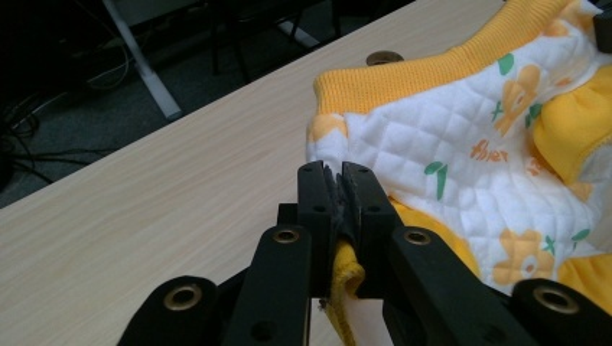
Is the spot at pixel (264, 142) more in the foreground than the spot at pixel (576, 75)?
A) Yes
B) No

B) No

Is the spot at pixel (521, 144) more in the foreground than the spot at pixel (272, 143)?
A) No
B) Yes

B) Yes

Is the spot at pixel (130, 90) more in the foreground than the spot at pixel (289, 147)?
A) Yes
B) No

B) No

Can you estimate how far the spot at pixel (289, 147) is from the spot at pixel (521, 144)?
A) 35 cm
B) 23 cm
C) 80 cm
D) 53 cm

B) 23 cm

How far apart, point to point, are the spot at pixel (130, 90) and the spot at pixel (272, 143)?
A) 142 cm
B) 223 cm

A) 142 cm

I'd like to know the distance between the spot at pixel (576, 75) and the spot at pixel (264, 142).
A) 85 cm
B) 27 cm
C) 48 cm

B) 27 cm

